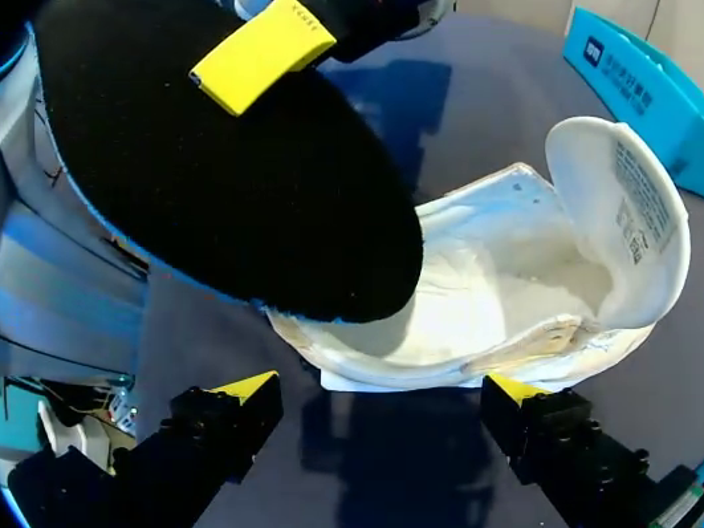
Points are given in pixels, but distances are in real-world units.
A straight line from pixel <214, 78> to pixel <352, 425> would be 8 inches long.
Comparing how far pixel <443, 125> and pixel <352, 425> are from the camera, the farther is pixel <443, 125>.
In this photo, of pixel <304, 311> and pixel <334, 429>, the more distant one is pixel <334, 429>.
